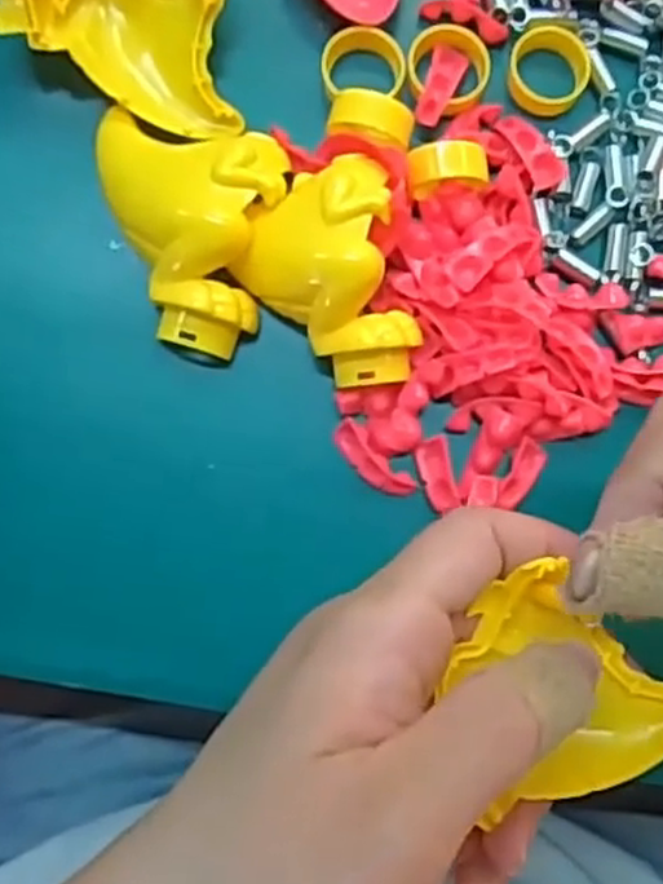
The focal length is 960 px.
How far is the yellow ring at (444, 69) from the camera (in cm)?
30.6
